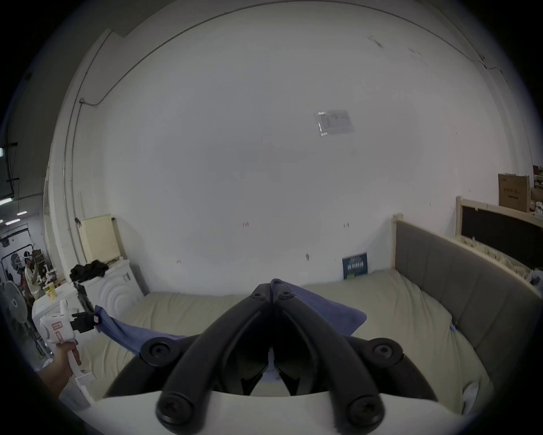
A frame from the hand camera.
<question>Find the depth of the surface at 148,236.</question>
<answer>Roughly 1141 mm.</answer>
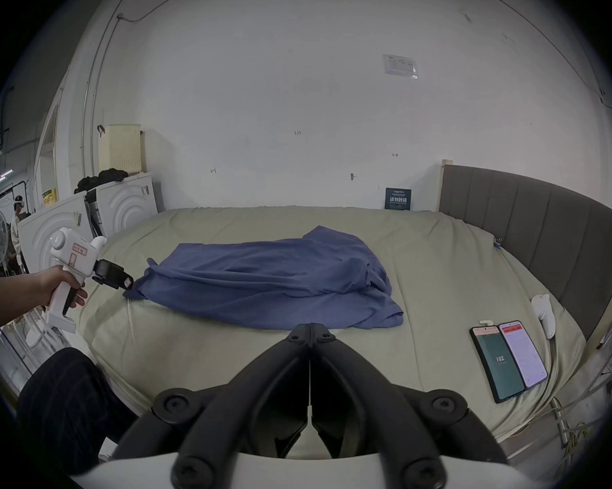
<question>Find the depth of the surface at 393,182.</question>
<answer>Roughly 1122 mm.</answer>
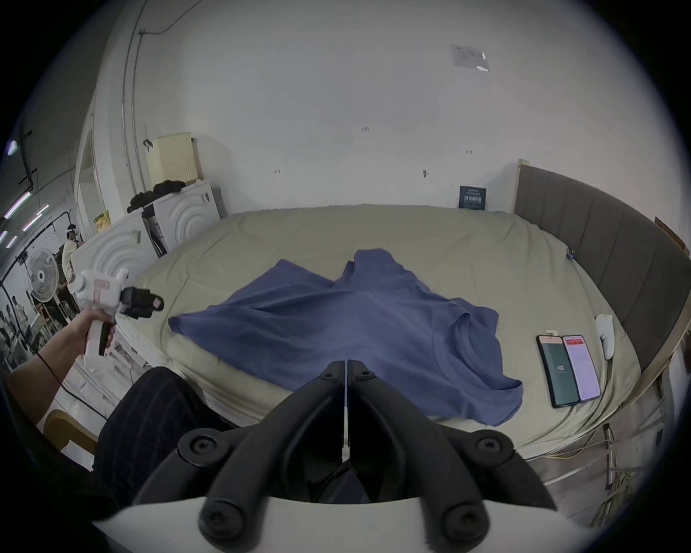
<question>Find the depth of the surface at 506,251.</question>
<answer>Roughly 548 mm.</answer>
